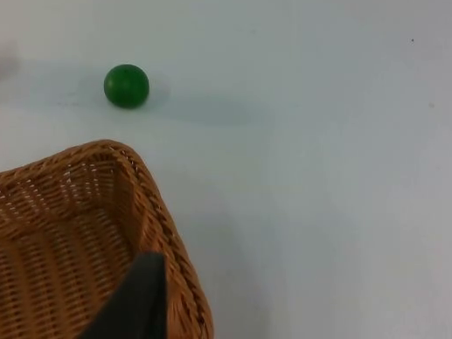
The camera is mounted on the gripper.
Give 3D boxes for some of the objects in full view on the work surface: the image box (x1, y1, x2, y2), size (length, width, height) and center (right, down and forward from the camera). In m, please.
1. green ball: [104, 65, 150, 108], [0.042, 0.031, 0.039], [-0.098, -0.078, 0.521] m

